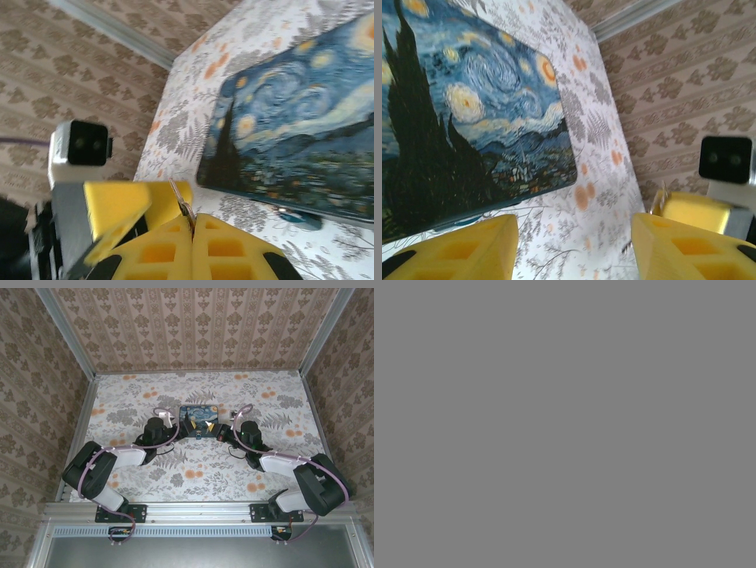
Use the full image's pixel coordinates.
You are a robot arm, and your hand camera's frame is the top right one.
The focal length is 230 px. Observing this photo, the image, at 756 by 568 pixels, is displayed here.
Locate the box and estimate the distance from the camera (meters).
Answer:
(470, 117), 0.127 meters

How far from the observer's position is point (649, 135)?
2.261 ft

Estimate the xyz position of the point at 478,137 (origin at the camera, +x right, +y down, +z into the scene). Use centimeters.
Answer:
(-5.2, -0.2, 12.8)

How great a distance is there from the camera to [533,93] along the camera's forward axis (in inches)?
7.42

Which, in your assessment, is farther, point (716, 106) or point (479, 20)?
point (716, 106)

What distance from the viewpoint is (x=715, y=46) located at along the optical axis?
610mm

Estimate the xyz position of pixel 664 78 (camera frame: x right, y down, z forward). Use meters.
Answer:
(0.277, -0.184, 0.672)

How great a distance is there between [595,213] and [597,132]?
184 millimetres

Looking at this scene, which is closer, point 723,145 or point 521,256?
point 723,145

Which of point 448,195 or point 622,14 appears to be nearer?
point 448,195

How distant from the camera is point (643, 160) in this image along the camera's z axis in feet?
2.284

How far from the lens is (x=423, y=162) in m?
0.099

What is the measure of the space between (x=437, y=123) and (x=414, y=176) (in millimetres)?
28

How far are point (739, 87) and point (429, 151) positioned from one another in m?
0.709

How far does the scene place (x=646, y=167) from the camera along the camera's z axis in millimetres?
692

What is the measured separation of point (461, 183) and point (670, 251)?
0.096 metres

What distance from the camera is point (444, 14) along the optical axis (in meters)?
0.130

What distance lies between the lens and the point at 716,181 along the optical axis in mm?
202
